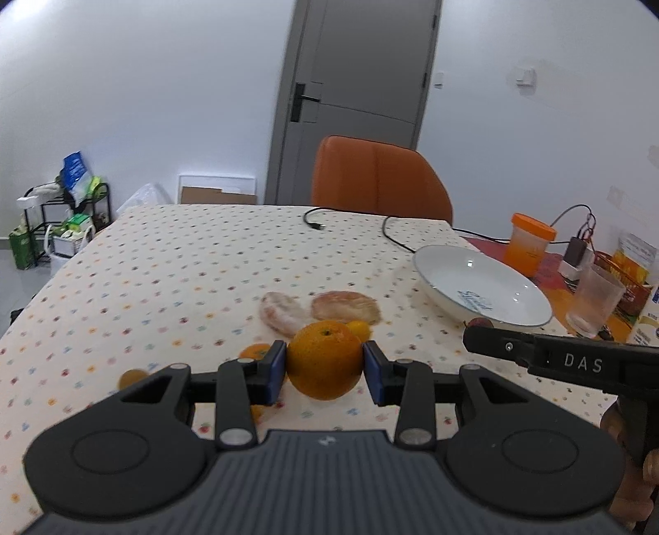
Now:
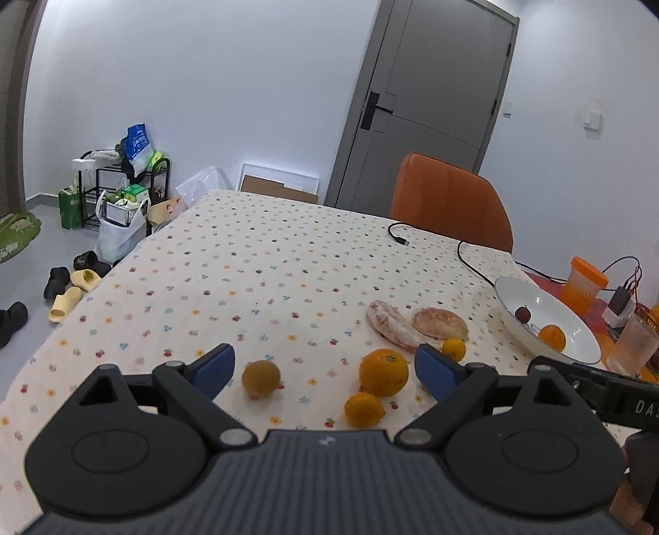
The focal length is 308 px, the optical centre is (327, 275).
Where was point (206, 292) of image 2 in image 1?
[104, 310]
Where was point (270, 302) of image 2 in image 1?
[162, 310]
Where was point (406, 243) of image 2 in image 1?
[321, 228]
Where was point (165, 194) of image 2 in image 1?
[109, 218]
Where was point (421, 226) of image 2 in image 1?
[345, 207]
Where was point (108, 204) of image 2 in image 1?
[55, 238]
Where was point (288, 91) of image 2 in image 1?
[213, 96]
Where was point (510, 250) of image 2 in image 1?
[448, 218]
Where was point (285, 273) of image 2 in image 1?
[181, 279]
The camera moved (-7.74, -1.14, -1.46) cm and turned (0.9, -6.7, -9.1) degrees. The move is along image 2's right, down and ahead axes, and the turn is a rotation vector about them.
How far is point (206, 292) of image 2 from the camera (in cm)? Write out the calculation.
Match in image 1: (104, 310)
Lens distortion: too large to triangulate
Estimated depth ≈ 28.5 cm
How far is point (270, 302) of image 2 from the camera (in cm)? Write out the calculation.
Match in image 1: (162, 310)
Lens distortion: too large to triangulate
Estimated depth ≈ 29.8 cm
